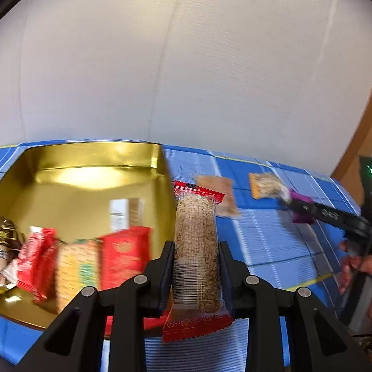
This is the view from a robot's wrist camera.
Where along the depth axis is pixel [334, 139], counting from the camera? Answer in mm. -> about 481 millimetres
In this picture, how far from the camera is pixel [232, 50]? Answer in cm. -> about 30.3 centimetres
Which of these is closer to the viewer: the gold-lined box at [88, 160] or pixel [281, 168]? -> the gold-lined box at [88, 160]
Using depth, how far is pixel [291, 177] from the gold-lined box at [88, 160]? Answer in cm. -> about 49.3 centimetres
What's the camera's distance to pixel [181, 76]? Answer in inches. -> about 13.4 inches
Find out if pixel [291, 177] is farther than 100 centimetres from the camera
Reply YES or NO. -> NO
